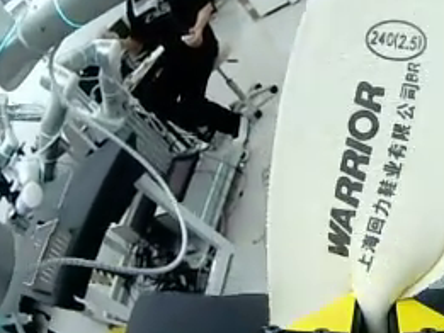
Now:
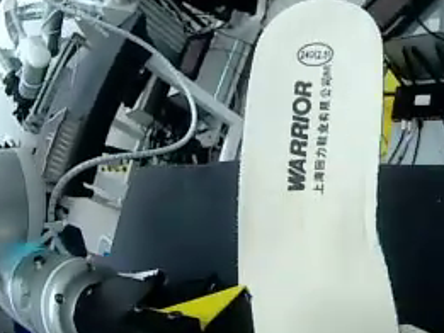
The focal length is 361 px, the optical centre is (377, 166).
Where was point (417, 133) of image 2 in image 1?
hidden
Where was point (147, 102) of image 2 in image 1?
[132, 219]
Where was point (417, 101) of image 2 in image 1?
hidden
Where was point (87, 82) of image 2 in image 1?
[79, 192]
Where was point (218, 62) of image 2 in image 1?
[204, 184]
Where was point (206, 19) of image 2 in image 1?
[191, 140]
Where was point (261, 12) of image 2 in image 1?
[243, 135]
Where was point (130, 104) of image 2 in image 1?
[116, 219]
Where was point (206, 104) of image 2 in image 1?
[193, 225]
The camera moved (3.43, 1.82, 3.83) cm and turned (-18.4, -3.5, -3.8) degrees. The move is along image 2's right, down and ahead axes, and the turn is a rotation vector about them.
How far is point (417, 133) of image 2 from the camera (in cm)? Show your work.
Same point in image 1: hidden, so can't triangulate
Depth: about 112.6 cm
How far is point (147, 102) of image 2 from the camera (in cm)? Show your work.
Same point in image 1: (132, 219)
Lens distortion: too large to triangulate
Depth: about 171.7 cm
